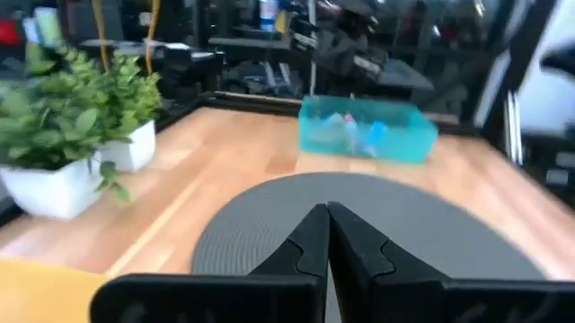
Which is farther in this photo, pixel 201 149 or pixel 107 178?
pixel 201 149

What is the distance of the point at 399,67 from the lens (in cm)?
105.5

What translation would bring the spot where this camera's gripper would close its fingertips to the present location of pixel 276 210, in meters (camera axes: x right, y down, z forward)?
(-0.029, 0.042, 0.276)

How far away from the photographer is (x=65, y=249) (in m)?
0.295

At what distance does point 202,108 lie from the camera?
772 millimetres

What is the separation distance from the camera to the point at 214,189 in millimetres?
419

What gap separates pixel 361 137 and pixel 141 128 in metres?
0.367

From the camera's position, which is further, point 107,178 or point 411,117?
point 411,117

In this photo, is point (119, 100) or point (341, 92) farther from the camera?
point (341, 92)

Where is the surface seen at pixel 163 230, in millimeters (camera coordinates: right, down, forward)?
(-147, 76, 334)

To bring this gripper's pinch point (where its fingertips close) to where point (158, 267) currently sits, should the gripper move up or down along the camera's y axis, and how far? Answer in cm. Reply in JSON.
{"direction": "down", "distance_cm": 8.3}

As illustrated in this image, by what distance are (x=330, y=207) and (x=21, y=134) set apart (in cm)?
30.9

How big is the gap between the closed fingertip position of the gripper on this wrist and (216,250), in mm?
231

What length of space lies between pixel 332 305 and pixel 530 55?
0.688 metres

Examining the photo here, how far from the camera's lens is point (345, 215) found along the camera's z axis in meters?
0.090

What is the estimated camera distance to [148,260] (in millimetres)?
291

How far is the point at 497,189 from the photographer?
490mm

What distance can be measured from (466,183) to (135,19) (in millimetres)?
2920

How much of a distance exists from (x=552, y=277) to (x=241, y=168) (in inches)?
16.68

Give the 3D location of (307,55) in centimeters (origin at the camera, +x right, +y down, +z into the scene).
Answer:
(3.3, -20.8, 55.1)

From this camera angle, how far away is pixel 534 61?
0.616 m

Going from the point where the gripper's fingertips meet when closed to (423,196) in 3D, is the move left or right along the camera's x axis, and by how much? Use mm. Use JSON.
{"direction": "right", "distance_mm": 196}

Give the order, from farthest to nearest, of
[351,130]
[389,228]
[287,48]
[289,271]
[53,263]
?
[287,48], [351,130], [389,228], [53,263], [289,271]

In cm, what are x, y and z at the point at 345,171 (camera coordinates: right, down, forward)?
(9.5, 1.3, 50.2)

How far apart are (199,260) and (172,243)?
4.1cm

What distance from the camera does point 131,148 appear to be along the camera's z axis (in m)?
0.418

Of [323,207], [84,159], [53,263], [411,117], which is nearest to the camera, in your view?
[323,207]
